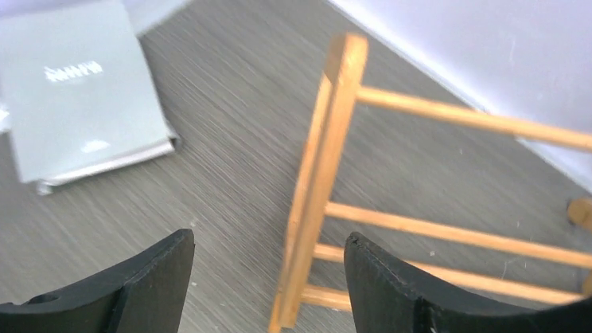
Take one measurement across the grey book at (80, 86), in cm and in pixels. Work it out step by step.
Physical span ≈ 15.4 cm
Edge pixels: (8, 110), (147, 65)
Span in pixels = √((147 - 8)² + (110 - 65)²) = 146 px
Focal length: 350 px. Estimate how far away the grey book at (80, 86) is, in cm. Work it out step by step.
Depth = focal length · physical span / span in pixels = 350 · 15.4 / 146 = 36.9 cm
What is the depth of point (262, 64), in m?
0.46
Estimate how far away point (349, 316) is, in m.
0.36
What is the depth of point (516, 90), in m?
0.44
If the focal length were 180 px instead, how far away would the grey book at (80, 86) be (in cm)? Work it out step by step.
Depth = focal length · physical span / span in pixels = 180 · 15.4 / 146 = 19.0 cm
